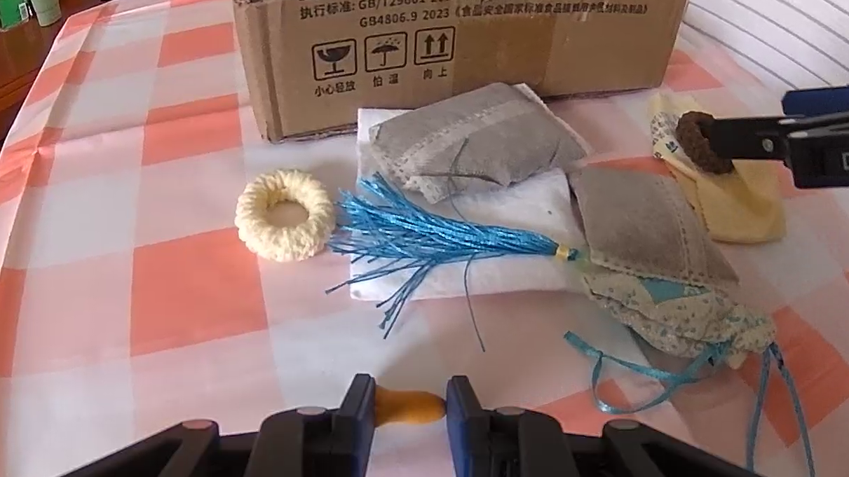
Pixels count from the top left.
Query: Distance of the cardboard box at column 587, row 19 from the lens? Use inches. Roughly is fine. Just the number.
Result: 10
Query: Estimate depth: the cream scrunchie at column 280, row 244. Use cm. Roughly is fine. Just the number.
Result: 20
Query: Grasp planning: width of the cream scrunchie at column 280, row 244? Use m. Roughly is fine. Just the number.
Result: 0.04
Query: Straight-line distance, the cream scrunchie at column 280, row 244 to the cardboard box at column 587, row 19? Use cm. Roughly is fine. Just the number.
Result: 20
